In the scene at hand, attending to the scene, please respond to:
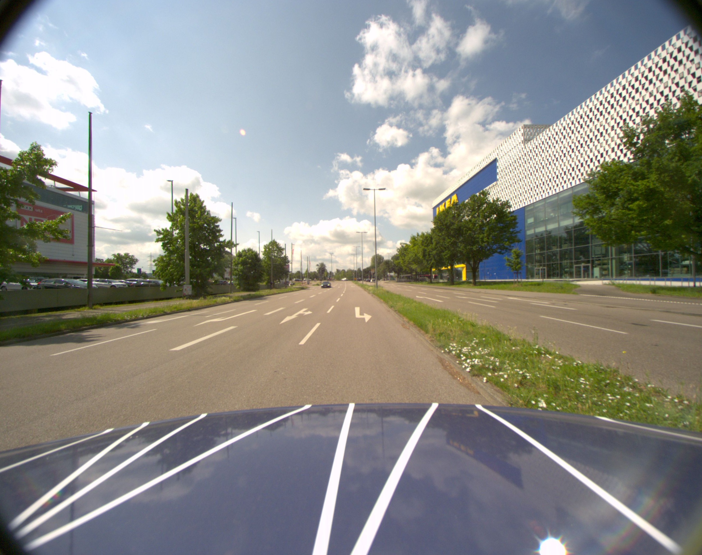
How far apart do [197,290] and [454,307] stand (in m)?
24.6

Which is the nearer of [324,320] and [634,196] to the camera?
[324,320]

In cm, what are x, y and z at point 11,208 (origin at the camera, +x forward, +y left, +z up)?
(1063, 1471, 309)

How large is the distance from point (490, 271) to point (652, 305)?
52.9 m

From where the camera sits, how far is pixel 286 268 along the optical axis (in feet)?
171

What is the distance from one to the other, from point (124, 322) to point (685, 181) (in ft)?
101

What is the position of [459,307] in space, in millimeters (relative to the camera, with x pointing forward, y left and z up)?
(13222, -5762, -1458)

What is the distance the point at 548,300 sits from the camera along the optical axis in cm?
1817

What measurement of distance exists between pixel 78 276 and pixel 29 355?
9650 centimetres

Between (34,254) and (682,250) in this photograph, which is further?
(682,250)

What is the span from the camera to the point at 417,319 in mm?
8243

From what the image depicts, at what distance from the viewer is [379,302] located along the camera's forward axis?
17.0 m

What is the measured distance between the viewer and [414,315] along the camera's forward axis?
30.5 feet

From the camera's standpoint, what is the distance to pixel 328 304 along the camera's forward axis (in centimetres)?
1680

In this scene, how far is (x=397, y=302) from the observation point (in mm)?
14266

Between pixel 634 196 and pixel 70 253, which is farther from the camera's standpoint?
pixel 70 253

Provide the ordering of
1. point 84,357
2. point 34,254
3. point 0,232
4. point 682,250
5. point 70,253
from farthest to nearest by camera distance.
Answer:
point 70,253 > point 682,250 > point 34,254 > point 0,232 > point 84,357

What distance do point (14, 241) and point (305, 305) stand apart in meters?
12.9

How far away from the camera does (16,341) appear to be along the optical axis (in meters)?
7.25

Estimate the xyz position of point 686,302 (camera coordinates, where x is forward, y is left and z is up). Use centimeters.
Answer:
(1383, -1873, -127)

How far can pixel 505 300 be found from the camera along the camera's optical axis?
719 inches

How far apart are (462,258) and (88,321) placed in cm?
4479

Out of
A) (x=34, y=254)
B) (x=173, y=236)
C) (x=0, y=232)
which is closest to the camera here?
(x=0, y=232)
